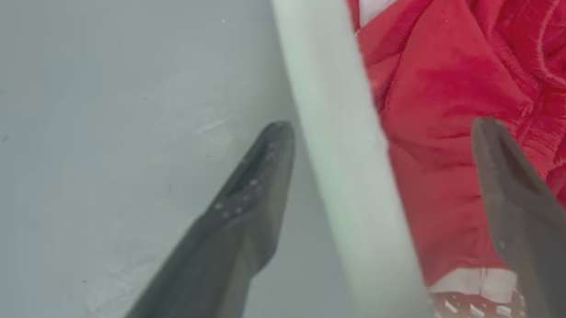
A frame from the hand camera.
[request] What's the camera's distance to the spot at pixel (280, 301)?
[reply] 0.247 m.
[request] How much distance lies between the spot at pixel (388, 96) and the spot at pixel (168, 106), point to point?
[reply] 0.112 m.
[request] What distance separates the spot at pixel (36, 192) from the camera?
[reply] 0.247 m.
[request] how far between the spot at pixel (280, 301) and the spot at pixel (123, 156)
[reply] 0.105 m.
[request] Could you check if the spot at pixel (283, 298) is closer to the camera than 0.35 m?
[reply] Yes.
